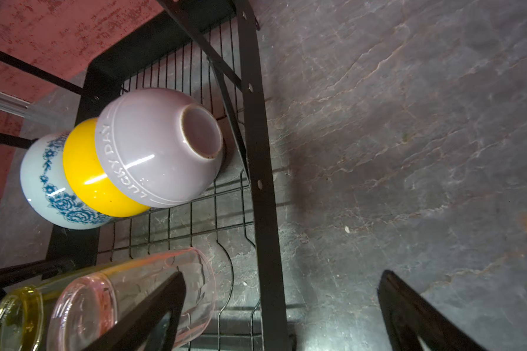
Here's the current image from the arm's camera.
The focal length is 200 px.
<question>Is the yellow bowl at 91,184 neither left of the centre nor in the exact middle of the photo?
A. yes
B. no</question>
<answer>B</answer>
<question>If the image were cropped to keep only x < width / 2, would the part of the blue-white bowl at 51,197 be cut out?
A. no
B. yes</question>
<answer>A</answer>
